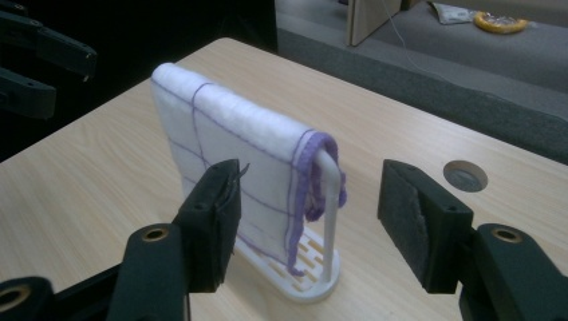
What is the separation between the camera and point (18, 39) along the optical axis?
8.61 inches

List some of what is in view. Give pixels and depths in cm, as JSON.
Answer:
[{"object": "cloth", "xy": [315, 175], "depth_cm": 15.8}]

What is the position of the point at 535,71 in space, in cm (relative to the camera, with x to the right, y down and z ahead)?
(126.1, -44.6, 144.9)

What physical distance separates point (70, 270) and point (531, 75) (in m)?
1.917

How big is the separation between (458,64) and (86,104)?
1736mm

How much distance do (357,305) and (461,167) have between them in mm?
224

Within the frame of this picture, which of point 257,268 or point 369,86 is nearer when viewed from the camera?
point 257,268

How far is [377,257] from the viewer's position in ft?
0.991

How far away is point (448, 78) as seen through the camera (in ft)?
4.848

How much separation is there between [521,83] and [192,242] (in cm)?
182.6

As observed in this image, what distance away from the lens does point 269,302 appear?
28.3 cm

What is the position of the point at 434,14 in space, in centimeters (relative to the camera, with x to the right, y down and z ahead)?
(99.4, -96.4, 190.0)

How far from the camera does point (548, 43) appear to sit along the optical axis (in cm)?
159.2

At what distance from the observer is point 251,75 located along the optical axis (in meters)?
0.537

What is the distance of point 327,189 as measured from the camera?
0.159 metres

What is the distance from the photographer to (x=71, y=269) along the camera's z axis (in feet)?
1.063

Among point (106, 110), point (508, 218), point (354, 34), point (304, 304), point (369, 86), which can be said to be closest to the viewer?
point (304, 304)

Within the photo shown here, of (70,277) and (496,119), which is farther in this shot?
(496,119)
